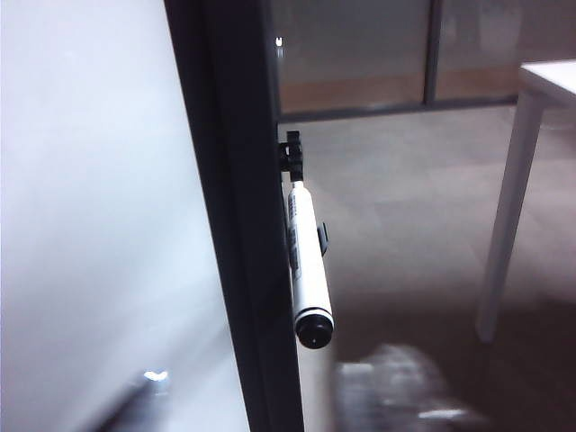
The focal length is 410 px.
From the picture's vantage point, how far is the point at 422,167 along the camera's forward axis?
7.026 feet

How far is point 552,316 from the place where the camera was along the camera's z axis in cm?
123.8

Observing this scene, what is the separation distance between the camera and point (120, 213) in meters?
0.198

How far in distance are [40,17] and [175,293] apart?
14.1cm

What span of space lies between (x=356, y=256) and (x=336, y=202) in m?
0.426

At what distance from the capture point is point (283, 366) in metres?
0.235

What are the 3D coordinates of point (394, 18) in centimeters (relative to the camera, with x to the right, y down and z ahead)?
(63.7, -123.2, 258.2)

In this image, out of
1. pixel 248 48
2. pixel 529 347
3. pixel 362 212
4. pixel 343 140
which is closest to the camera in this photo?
pixel 248 48

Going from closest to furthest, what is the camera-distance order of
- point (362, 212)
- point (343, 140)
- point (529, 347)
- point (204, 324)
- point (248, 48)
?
point (248, 48)
point (204, 324)
point (529, 347)
point (362, 212)
point (343, 140)

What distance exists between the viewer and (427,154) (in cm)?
227.7

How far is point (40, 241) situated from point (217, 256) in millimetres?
88

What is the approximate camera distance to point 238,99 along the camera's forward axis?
0.516 feet

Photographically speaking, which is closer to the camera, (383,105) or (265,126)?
(265,126)

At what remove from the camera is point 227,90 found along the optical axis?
0.155 meters

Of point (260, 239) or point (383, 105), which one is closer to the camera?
point (260, 239)

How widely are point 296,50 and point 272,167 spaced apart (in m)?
2.709

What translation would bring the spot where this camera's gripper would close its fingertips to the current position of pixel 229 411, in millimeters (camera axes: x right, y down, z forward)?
(-34, 97, 185)

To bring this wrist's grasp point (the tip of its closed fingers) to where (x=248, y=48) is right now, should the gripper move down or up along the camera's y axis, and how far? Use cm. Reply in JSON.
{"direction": "up", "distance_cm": 9.7}

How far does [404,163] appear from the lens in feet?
7.254

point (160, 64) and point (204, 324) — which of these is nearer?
point (160, 64)

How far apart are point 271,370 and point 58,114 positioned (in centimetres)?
16.9

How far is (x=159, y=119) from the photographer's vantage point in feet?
0.572

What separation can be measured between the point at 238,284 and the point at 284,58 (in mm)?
2695

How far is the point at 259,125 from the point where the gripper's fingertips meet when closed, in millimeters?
99

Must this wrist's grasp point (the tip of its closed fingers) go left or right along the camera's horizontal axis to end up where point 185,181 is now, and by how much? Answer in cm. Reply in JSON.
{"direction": "left", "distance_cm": 4.1}

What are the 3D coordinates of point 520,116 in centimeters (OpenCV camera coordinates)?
(48.7, -21.0, 88.0)

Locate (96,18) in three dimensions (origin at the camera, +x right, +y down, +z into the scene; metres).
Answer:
(-0.074, -0.074, 0.154)
